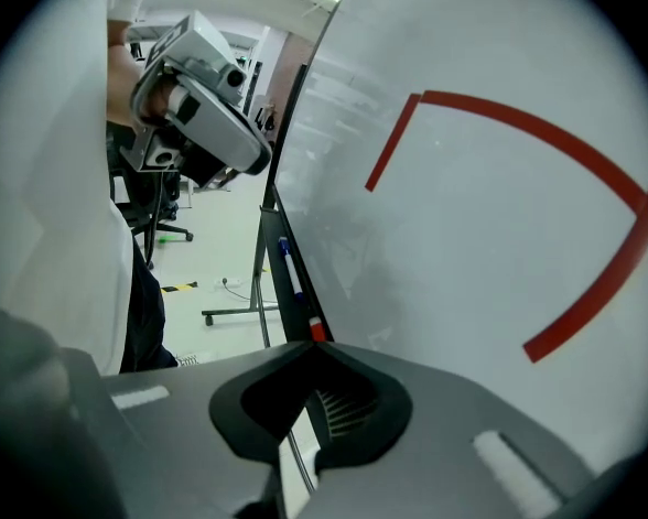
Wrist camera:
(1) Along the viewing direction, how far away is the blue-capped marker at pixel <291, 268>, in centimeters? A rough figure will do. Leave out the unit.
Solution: 23
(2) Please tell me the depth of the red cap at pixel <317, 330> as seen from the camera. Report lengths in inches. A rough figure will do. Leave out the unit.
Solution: 7
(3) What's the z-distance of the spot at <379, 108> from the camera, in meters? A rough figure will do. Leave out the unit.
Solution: 0.10
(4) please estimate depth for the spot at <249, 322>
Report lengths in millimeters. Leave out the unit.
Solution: 893
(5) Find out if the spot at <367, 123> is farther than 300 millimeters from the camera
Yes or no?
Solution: no
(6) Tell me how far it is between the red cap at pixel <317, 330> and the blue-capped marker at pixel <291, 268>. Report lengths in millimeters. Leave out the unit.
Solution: 91
